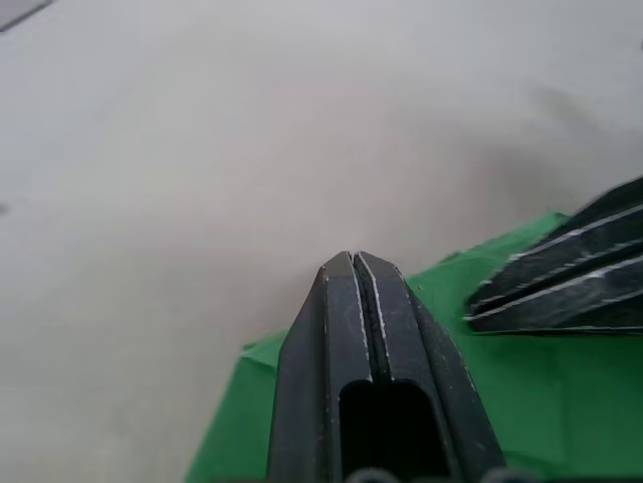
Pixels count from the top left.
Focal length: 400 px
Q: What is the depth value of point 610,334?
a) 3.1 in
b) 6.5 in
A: a
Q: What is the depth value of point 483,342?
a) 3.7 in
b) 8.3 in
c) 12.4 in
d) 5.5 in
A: a
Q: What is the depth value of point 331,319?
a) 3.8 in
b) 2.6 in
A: b
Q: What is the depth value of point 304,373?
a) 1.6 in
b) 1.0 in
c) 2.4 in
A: c
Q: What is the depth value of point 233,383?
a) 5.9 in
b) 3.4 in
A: b
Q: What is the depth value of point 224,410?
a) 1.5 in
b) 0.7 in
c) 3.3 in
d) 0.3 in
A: c
